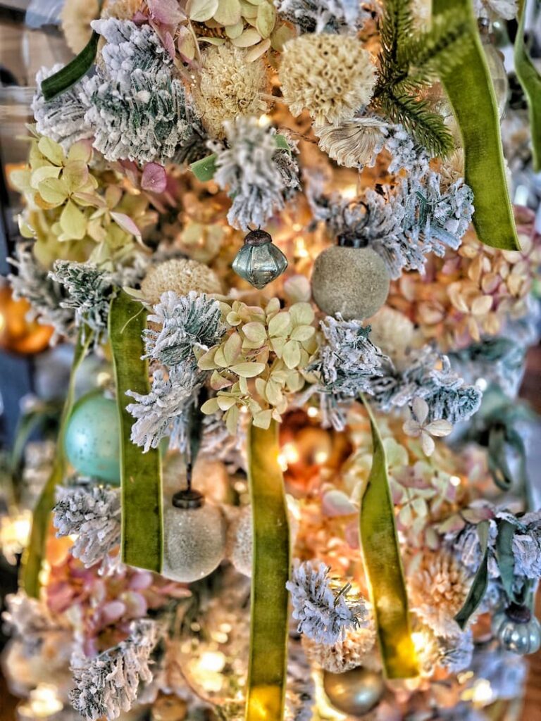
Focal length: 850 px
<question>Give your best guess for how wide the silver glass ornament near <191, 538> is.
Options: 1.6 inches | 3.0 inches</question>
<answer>1.6 inches</answer>
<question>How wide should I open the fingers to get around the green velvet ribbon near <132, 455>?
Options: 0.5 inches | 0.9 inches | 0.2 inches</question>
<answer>0.9 inches</answer>
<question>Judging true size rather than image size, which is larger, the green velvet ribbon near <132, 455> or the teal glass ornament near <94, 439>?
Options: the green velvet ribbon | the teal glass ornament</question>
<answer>the green velvet ribbon</answer>
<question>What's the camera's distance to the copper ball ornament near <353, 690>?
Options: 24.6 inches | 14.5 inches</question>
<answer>24.6 inches</answer>
